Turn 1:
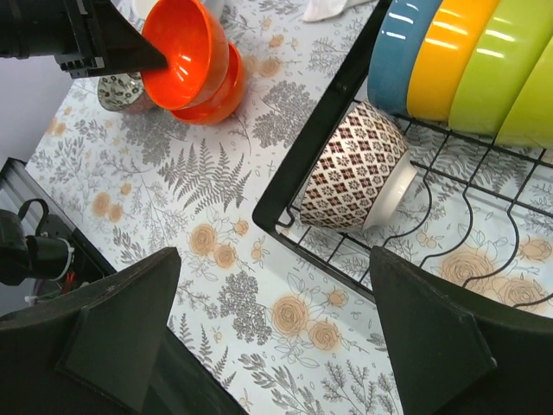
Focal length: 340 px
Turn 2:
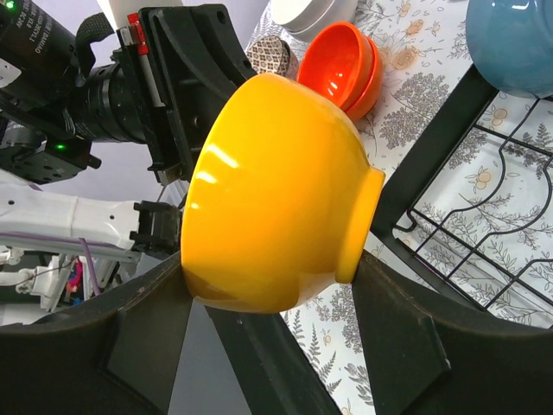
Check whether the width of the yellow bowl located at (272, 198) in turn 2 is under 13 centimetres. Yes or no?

Yes

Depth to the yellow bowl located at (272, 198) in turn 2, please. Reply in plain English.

11.2 centimetres, roughly.

